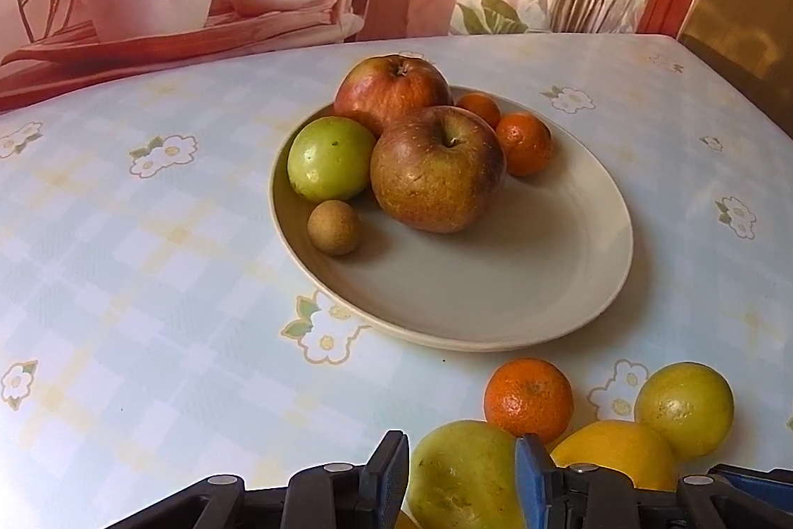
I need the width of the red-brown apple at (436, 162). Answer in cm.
My estimate is 6.2cm.
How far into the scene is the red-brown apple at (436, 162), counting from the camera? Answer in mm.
It's 229mm away.
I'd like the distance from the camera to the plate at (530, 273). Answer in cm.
Depth: 27.8cm.
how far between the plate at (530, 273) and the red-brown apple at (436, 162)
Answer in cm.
approx 8.3cm
